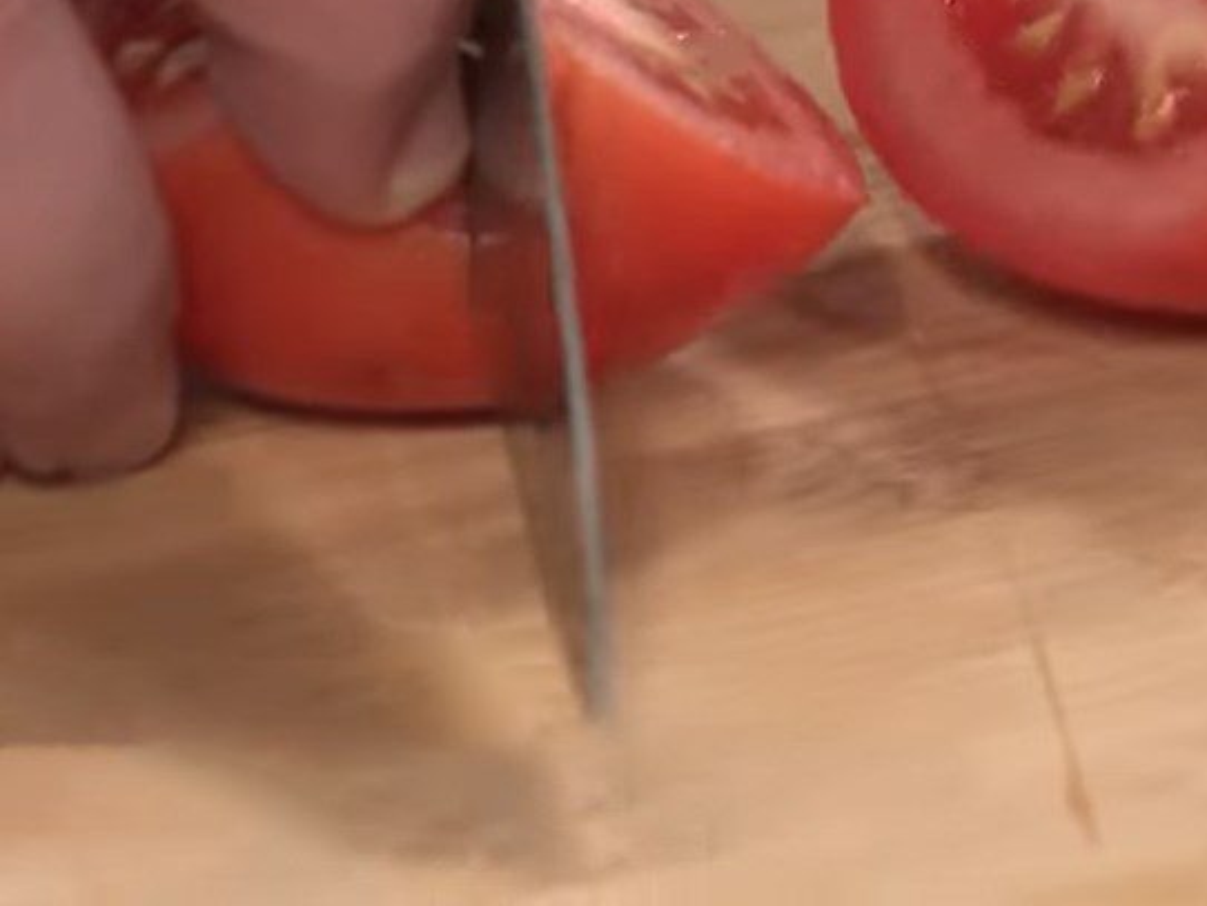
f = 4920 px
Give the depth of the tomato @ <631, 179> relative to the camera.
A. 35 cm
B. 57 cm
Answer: A
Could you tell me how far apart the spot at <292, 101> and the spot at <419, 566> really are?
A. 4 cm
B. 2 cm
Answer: A
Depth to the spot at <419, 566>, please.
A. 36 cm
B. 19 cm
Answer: A
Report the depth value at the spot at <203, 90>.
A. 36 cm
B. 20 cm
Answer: A
